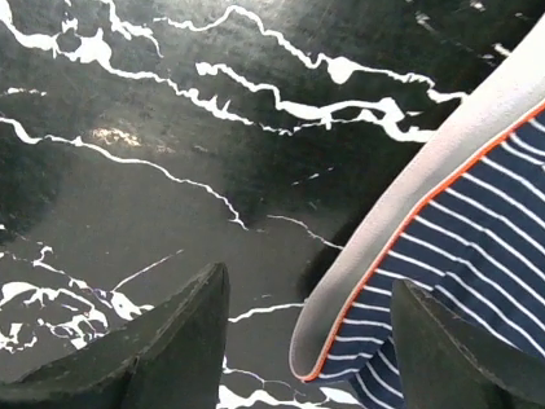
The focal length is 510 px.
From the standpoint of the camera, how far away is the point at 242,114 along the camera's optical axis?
151mm

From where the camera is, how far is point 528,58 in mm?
129

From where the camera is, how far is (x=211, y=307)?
0.417ft

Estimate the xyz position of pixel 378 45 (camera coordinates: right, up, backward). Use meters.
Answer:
(0.029, 0.044, -0.139)

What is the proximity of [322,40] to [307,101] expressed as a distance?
0.017 m

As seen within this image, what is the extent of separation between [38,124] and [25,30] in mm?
27

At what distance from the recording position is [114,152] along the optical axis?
16.0 cm

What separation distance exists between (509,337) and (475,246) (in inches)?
1.45

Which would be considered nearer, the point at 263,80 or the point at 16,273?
the point at 263,80

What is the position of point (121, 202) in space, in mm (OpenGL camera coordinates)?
(-49, 1, -168)

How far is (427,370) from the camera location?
97 millimetres

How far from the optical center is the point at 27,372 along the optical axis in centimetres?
20.6

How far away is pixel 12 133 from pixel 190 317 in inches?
3.71

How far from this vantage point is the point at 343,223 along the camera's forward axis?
6.43 inches

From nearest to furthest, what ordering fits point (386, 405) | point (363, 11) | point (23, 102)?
point (363, 11), point (23, 102), point (386, 405)

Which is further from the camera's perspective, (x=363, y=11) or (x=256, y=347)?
(x=256, y=347)

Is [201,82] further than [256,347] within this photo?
No

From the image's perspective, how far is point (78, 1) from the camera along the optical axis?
5.60 inches

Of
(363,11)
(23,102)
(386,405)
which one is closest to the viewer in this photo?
(363,11)

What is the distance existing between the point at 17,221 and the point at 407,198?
128 millimetres

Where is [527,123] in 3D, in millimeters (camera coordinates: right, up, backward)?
(70, 22, -135)

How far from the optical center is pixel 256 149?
0.510ft
